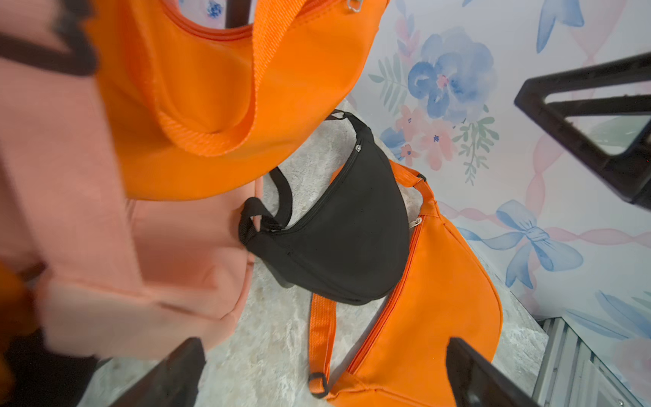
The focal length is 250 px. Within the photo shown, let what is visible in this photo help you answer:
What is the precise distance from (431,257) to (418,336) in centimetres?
12.1

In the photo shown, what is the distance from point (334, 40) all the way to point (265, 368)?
303 mm

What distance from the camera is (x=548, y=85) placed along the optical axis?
0.15 metres

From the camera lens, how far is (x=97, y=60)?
65mm

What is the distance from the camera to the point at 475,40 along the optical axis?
410 mm

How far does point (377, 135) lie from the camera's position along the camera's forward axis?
2.057 feet

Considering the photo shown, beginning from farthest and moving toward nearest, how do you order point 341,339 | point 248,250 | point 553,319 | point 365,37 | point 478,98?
point 553,319
point 478,98
point 341,339
point 248,250
point 365,37

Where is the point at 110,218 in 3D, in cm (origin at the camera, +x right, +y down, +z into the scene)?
(-7.8, 0.5, 9.2)

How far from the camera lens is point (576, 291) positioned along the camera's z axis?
1.443ft

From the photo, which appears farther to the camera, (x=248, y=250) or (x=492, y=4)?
(x=492, y=4)

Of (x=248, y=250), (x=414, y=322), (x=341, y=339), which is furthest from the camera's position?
(x=414, y=322)

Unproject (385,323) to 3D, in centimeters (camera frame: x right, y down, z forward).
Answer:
(8.0, 15.2, 34.4)

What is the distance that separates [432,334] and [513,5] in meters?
0.45

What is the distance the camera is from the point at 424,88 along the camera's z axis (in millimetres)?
501

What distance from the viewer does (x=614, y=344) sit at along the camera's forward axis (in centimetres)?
43.2

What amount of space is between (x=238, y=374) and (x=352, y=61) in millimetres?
303

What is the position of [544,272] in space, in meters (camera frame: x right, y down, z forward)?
(0.400, 0.118, 0.465)

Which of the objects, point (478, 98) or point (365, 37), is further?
point (478, 98)

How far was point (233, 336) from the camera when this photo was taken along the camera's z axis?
28.3 cm

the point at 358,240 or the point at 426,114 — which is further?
the point at 426,114

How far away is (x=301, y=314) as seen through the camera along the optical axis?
12.60 inches

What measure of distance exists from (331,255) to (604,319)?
485 mm

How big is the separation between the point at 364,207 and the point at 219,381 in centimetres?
27.7
